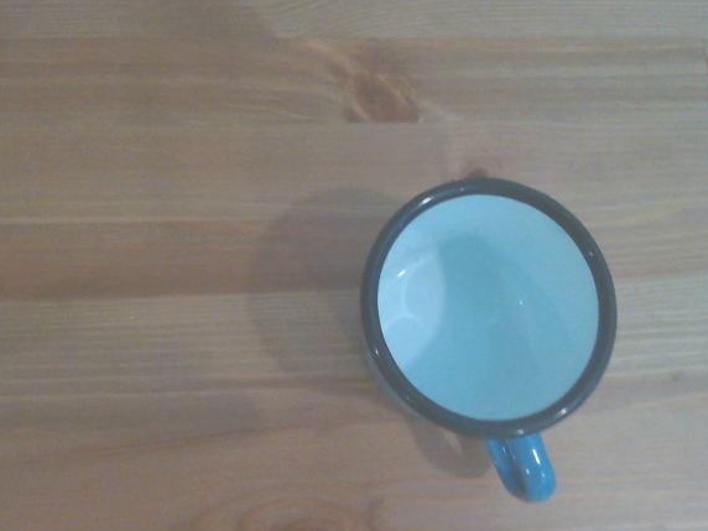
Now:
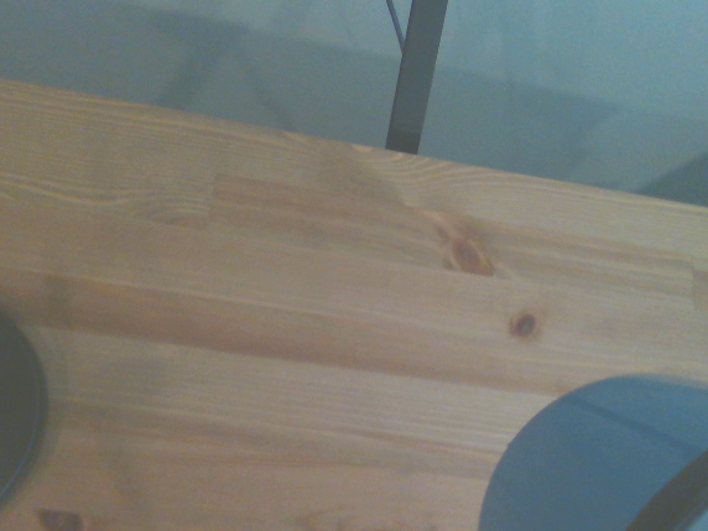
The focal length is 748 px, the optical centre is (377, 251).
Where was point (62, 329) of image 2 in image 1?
out of view
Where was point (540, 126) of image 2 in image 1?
out of view
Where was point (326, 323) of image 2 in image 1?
[180, 233]
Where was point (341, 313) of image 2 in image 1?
[200, 215]
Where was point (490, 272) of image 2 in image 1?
[414, 116]
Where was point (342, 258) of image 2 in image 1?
[190, 133]
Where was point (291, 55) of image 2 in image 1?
out of view
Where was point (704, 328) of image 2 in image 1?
out of view
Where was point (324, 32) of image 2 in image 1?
out of view
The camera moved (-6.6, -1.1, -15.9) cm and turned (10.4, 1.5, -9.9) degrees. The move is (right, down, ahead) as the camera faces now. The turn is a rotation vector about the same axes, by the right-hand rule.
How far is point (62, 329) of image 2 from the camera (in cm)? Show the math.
Same point in image 1: out of view, so can't triangulate
Estimated depth ≈ 45.7 cm
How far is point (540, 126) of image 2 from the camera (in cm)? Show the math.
Same point in image 1: out of view, so can't triangulate
Estimated depth ≈ 105.0 cm
